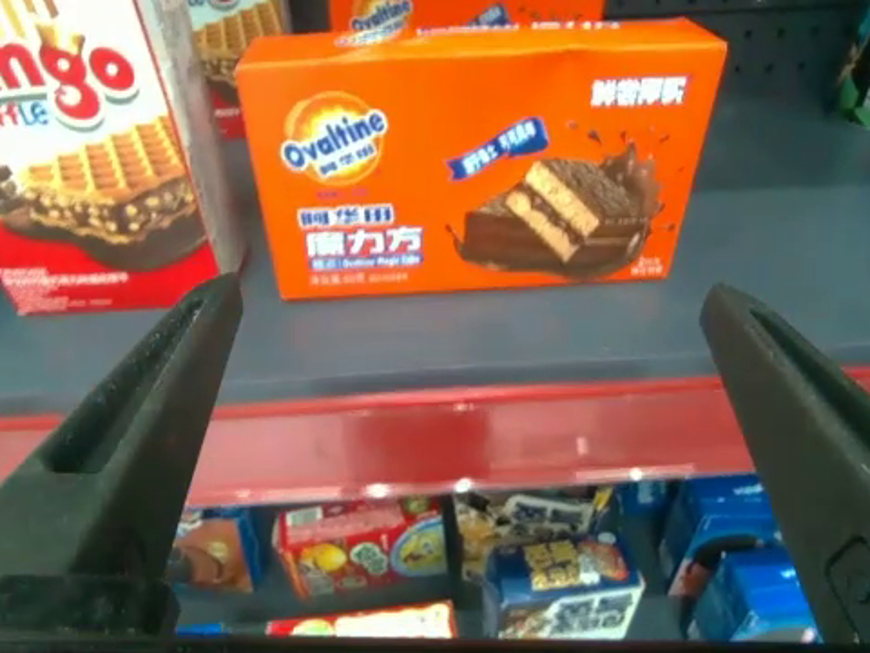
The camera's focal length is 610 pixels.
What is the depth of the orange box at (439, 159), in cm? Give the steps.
Actual span ≈ 15.8 cm
Edge pixels: (257, 169), (700, 147)
Span in the image = sqrt((700 - 257)^2 + (169 - 147)^2) = 444 px
Distance = focal length * actual span / span in the image = 610 * 15.8 / 444 = 21.7 cm
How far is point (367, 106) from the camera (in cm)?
19.8
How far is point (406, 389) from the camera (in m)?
0.219
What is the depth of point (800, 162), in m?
0.359
